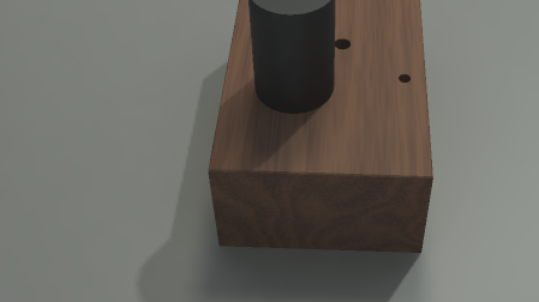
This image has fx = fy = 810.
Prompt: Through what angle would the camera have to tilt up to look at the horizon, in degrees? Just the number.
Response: 49

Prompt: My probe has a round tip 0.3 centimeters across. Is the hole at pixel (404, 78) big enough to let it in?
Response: Yes.

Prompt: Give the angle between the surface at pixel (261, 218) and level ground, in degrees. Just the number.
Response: 90

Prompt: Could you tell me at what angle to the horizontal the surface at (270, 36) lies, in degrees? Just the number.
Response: 90

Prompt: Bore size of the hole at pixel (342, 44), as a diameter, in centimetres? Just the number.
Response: 0.6

